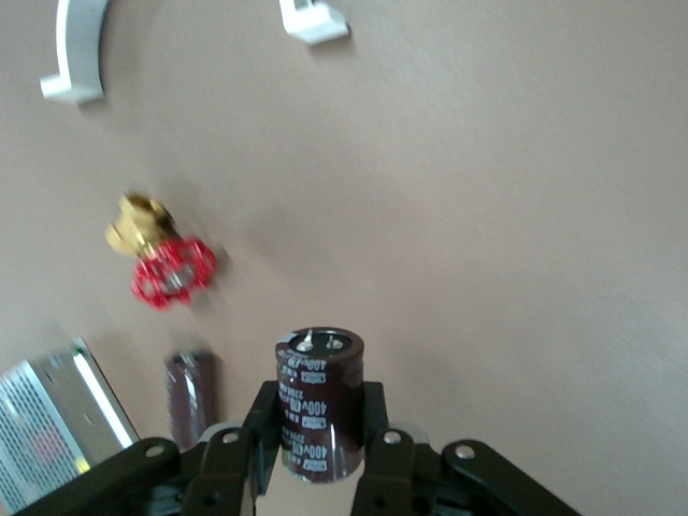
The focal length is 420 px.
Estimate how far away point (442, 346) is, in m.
0.241
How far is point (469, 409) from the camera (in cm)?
24.3
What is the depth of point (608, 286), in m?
0.210
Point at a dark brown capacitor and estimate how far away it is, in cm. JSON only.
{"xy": [191, 370], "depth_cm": 27.7}
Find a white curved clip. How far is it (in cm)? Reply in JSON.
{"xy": [312, 22], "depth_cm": 20.9}
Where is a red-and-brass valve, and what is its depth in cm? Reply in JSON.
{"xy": [175, 266], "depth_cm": 23.8}
